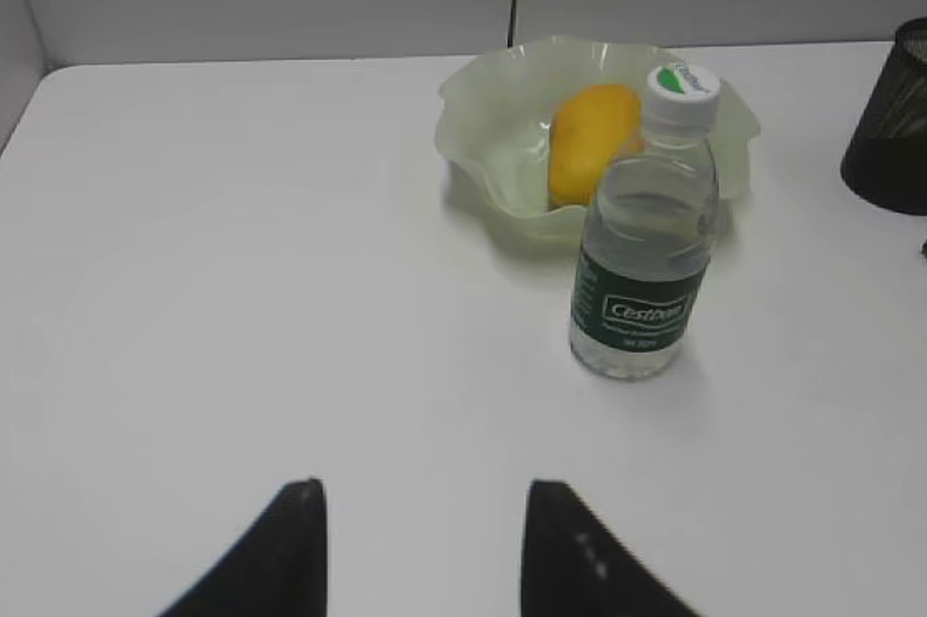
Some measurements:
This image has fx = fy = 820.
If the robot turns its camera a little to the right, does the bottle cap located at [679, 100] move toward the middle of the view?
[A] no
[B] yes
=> B
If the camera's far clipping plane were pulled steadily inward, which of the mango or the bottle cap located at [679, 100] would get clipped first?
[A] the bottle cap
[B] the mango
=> B
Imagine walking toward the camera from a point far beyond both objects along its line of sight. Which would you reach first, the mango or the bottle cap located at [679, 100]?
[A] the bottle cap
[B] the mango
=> B
